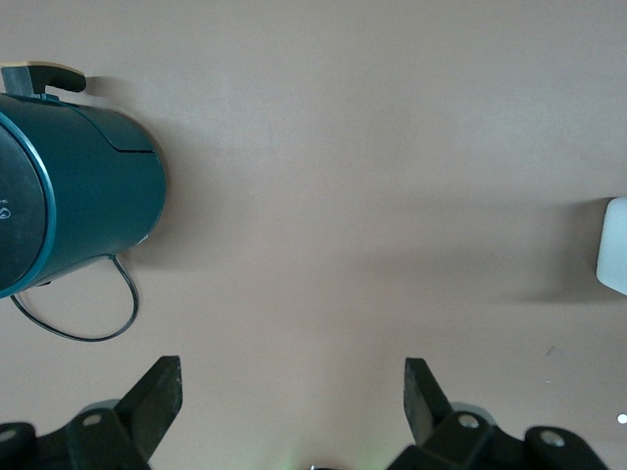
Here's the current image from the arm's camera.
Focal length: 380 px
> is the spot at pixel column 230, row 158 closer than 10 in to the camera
no
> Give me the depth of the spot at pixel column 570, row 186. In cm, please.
Somewhere near 58.5 cm.
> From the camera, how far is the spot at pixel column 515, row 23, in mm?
Estimated at 543 mm.
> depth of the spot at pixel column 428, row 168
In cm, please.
Maybe 58.8 cm.
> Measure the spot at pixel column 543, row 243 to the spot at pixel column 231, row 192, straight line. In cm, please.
It comes to 50.5 cm.
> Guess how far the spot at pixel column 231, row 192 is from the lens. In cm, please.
Roughly 60.7 cm from the viewpoint.
